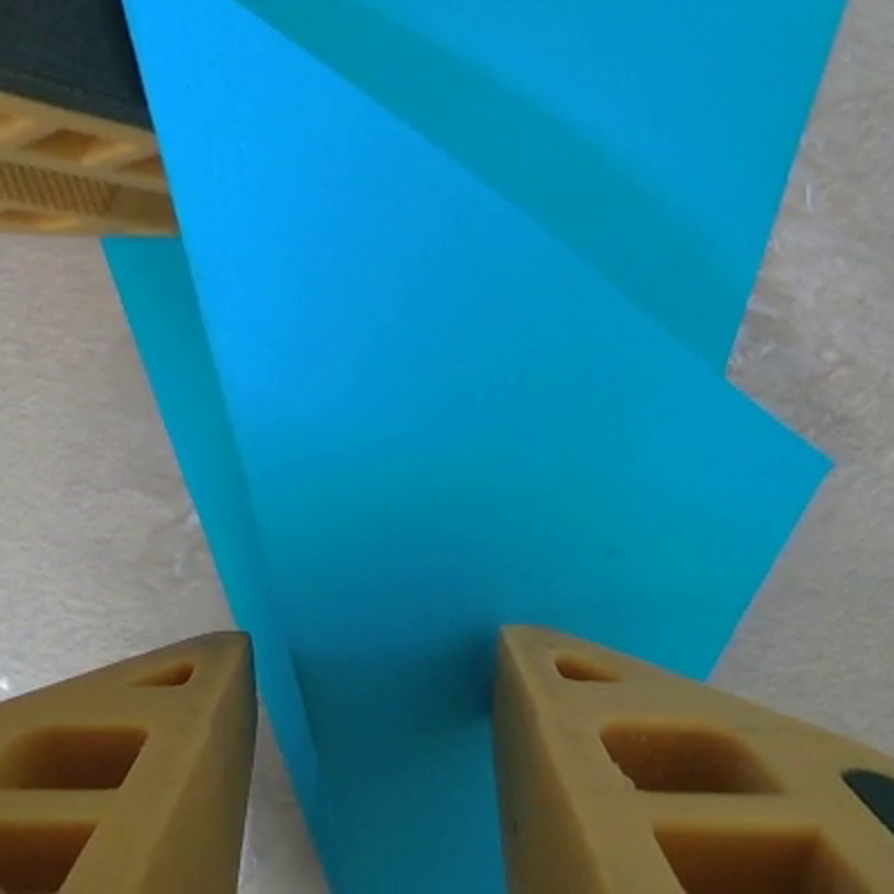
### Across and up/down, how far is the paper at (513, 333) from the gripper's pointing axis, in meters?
Shift 0.014 m to the right and 0.033 m up.

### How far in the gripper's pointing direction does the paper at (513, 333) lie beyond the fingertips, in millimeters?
Around 14 mm forward.

